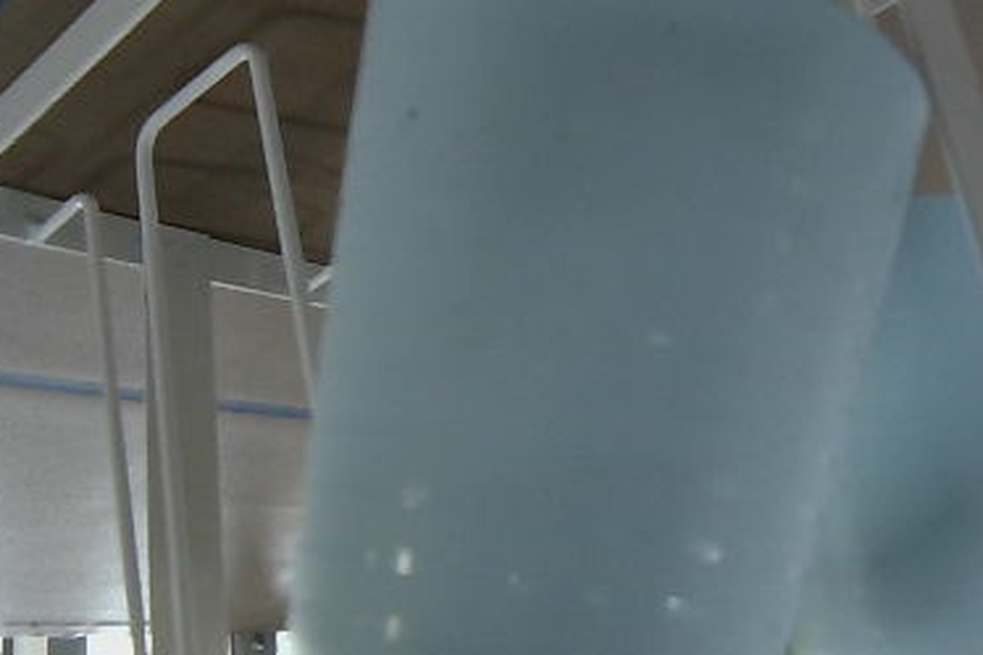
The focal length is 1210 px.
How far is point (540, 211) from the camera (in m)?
0.128
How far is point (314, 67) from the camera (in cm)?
28.7
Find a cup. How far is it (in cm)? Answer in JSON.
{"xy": [634, 153], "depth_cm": 12.9}
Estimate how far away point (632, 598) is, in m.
0.125
